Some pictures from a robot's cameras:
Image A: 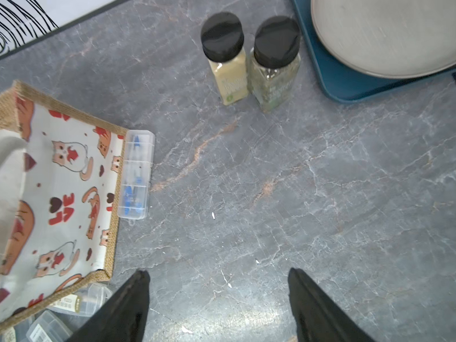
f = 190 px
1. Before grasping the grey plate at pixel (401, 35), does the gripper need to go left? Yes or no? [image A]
no
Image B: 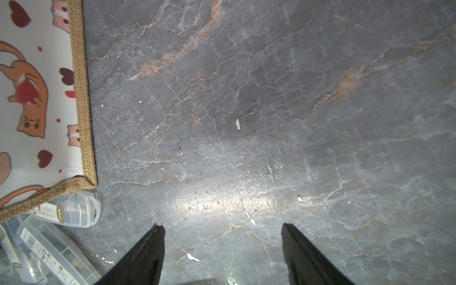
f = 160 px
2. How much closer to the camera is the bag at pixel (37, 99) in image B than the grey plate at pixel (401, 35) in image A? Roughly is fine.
105 mm
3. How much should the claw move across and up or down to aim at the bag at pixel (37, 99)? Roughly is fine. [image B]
left: 161 mm, up: 57 mm
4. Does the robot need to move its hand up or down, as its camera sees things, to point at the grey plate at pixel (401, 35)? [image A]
up
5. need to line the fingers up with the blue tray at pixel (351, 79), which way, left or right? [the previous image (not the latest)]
right
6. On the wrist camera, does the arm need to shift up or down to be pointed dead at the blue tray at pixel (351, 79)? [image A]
up
